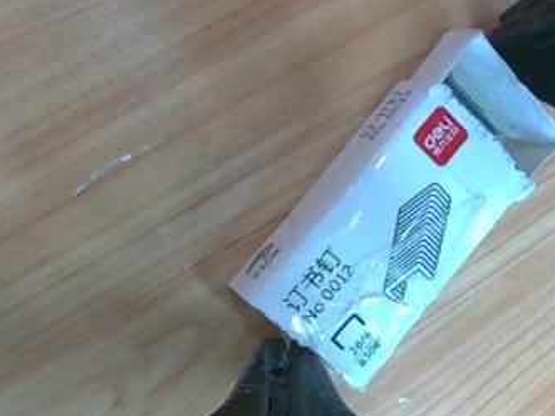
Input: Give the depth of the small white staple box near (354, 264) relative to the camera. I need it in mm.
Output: Its depth is about 134 mm.
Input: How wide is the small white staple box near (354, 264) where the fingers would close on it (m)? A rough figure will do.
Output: 0.03 m wide.
